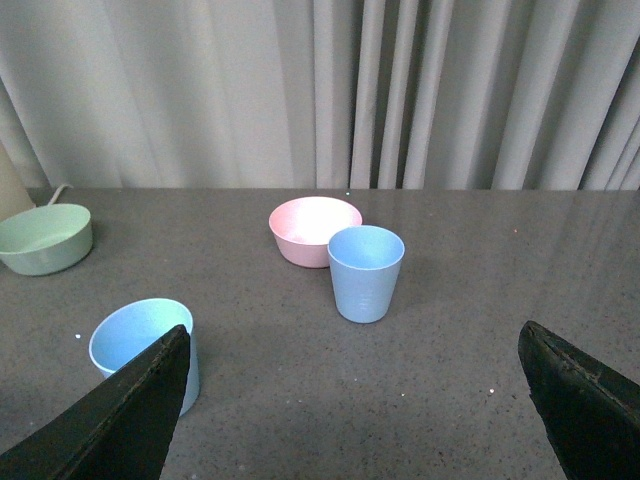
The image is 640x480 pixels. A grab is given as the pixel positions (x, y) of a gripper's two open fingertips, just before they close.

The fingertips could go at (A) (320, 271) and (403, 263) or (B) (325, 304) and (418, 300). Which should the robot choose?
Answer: A

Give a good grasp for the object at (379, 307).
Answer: [[321, 266], [407, 272]]

